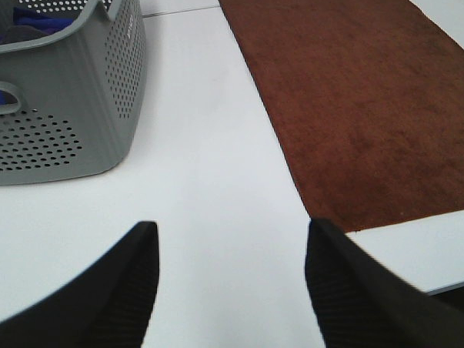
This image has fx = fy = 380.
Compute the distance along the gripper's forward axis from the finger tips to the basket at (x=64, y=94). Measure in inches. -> 9.6 inches.
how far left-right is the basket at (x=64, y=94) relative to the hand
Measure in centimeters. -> Left 14.8 centimeters.
